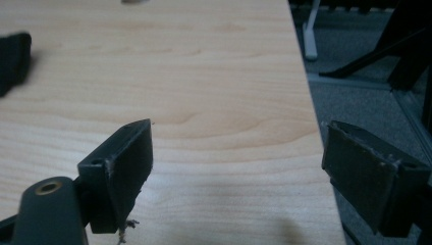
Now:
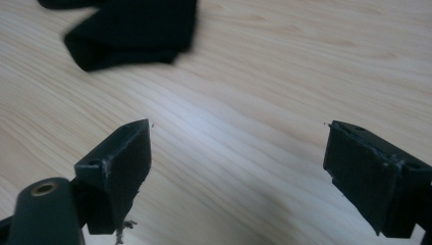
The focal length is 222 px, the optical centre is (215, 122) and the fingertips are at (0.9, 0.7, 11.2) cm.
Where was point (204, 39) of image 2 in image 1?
[41, 70]
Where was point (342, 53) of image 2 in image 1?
[164, 57]
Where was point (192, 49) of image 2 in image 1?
[27, 80]
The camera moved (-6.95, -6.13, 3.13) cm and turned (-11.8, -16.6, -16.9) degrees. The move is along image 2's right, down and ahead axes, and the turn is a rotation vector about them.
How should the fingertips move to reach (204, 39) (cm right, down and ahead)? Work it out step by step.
Match in image 1: (41, 70)
Lens distortion: small
Without the rotation = (41, 70) rotated by (11.8, 16.6, 16.9) degrees = (143, -6)
Shift in x = 143 − 204 = -61 px
Pixels from centre = 143 − 215 = -72 px
Depth = (focal length × move right − pixels from centre × move ahead) ÷ shift = (222 × (-6.95) − (-72) × 3.13) ÷ (-61) = (-1542.9 − (-225.36)) ÷ (-61) = -1317.54 ÷ (-61) = 21.6 cm
Right of the camera = (x − centre x) × depth ÷ focal length = (204 − 215) × 21.6 ÷ 222 = -1.1 cm
Down from the camera = (y − centre y) × depth ÷ focal length = (39 − 122) × 21.6 ÷ 222 = -8.1 cm
Offset = (right, down, depth) − fingertips = (-1.1, -8.1, 21.6) − (0.9, 0.7, 11.2) = (-2.0, -8.8, 10.4) cm
Between the fingers? no
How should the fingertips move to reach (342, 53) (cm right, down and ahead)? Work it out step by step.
Match in image 1: (164, 57)
Lens distortion: small
Without the rotation = (164, 57) rotated by (11.8, 16.6, 16.9) degrees = (257, 1)
Shift in x = 257 − 342 = -85 px
Pixels from centre = 257 − 215 = 42 px
Depth = (focal length × move right − pixels from centre × move ahead) ÷ shift = (222 × (-6.95) − 42 × 3.13) ÷ (-85) = (-1542.9 − 131.46) ÷ (-85) = -1674.36 ÷ (-85) = 19.7 cm
Right of the camera = (x − centre x) × depth ÷ focal length = (342 − 215) × 19.7 ÷ 222 = 11.3 cm
Down from the camera = (y − centre y) × depth ÷ focal length = (53 − 122) × 19.7 ÷ 222 = -6.1 cm
Offset = (right, down, depth) − fingertips = (11.3, -6.1, 19.7) − (0.9, 0.7, 11.2) = (10.4, -6.8, 8.5) cm
Between the fingers? no
